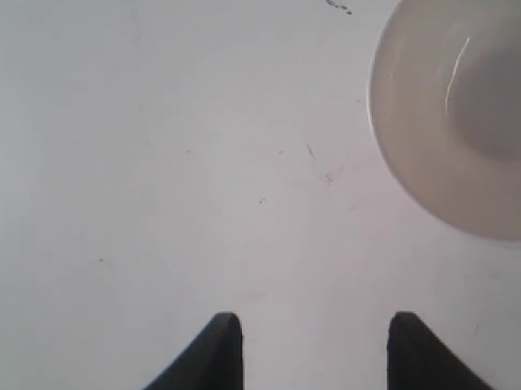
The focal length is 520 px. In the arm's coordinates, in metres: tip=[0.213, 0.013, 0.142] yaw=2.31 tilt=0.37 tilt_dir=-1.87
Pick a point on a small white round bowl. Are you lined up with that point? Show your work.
Small white round bowl: at (511, 107)
Spot straight below the gripper: (363, 265)
Gap right in the image ≈ 0.065 m
Gap up in the image ≈ 0.072 m
Image right, in the arm's axes = (cos(yaw), sin(yaw)) = (cos(2.31), sin(2.31)) = (-0.674, 0.739)
Image up, in the arm's axes = (-sin(yaw), cos(yaw)) = (-0.739, -0.674)
Move = gap right × image right + gap up × image up = 0.065 × (-0.674, 0.739) + 0.072 × (-0.739, -0.674) = (-0.097, 0.000) m
New position = tip + move = (0.213, 0.013) + (-0.097, 0.000) = (0.116, 0.013) m
Distance to move = √((-0.097)² + 0.000²) = 0.097 m
Lined up (within 0.02 m)? 0.097 ≥ 0.02, so no
